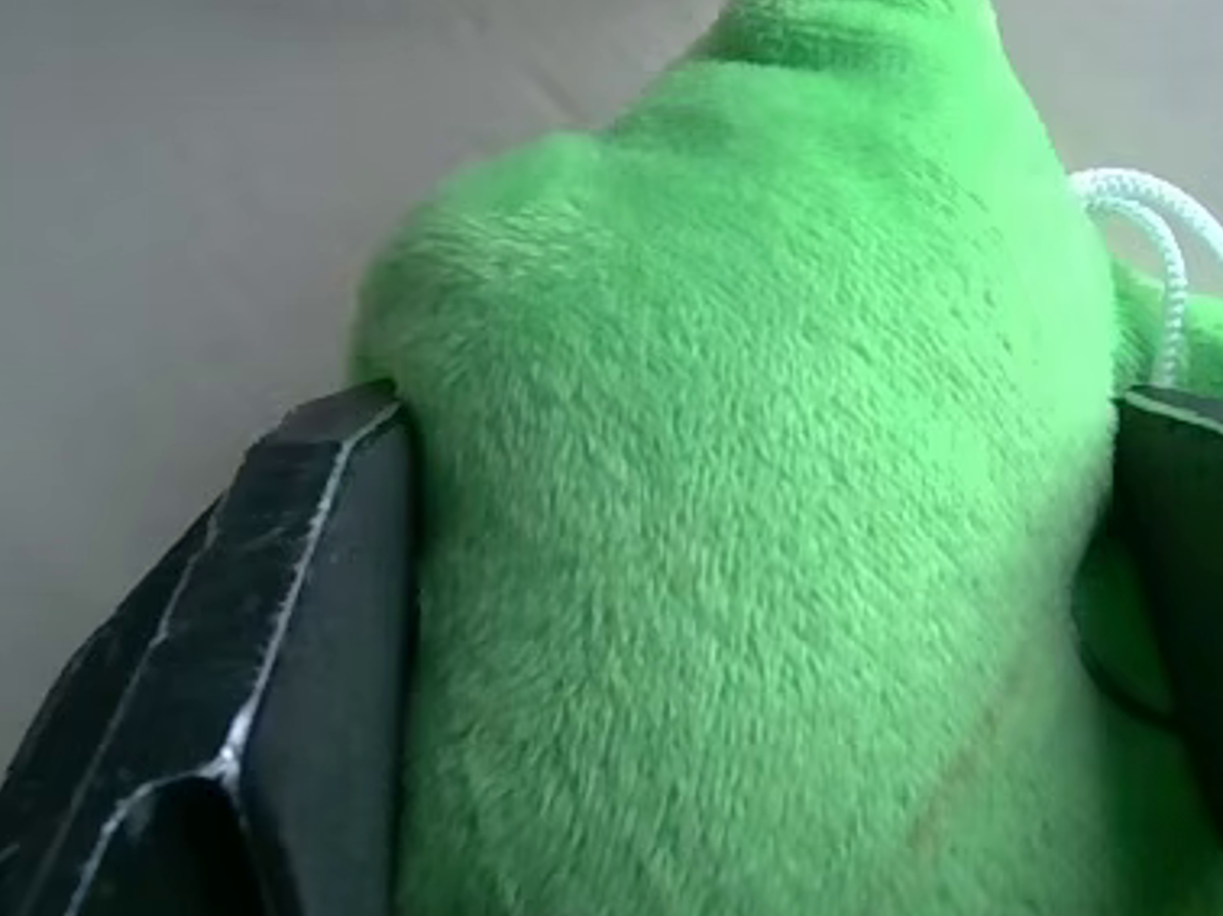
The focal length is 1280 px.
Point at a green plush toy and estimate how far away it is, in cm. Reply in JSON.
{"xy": [761, 360], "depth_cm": 8.0}
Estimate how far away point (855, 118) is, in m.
0.10
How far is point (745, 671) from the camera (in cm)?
7.3
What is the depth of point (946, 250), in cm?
8.8
